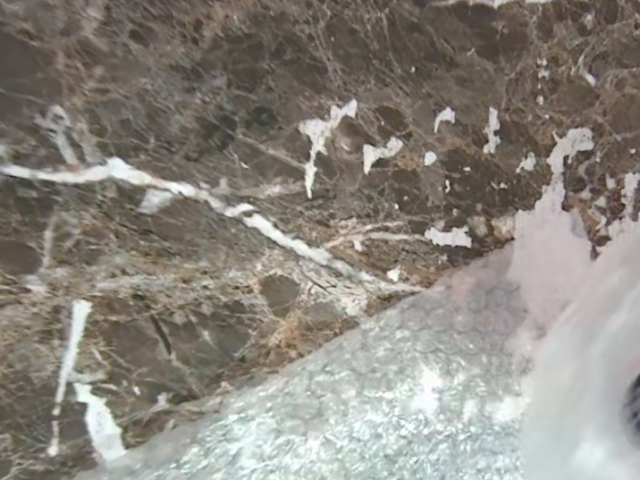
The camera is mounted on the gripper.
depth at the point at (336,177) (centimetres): 25.9
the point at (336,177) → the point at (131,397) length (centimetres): 11.5
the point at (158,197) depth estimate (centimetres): 24.5
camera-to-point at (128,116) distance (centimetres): 24.2
